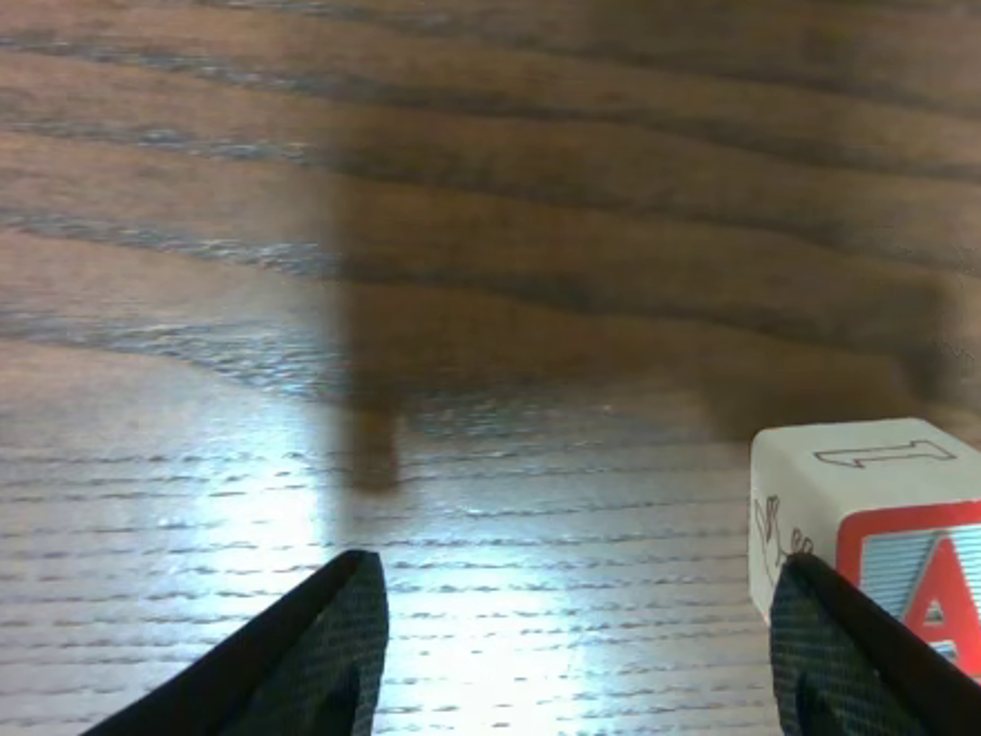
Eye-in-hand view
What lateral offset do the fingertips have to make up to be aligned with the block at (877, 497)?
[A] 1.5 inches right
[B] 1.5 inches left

A

